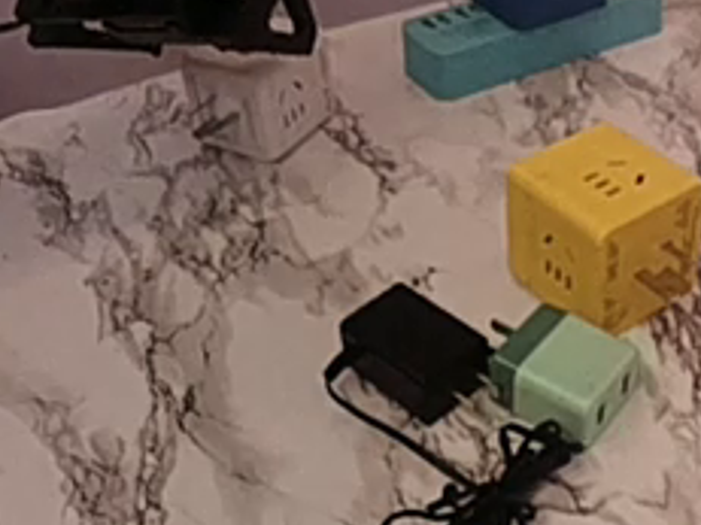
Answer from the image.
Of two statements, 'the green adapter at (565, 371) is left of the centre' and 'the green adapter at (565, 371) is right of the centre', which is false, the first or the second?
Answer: the first
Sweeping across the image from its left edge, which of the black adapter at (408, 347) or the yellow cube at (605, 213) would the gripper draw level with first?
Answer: the black adapter
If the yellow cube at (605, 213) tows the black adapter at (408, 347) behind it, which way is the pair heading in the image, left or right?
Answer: right
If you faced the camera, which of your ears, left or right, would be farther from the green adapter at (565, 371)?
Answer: right
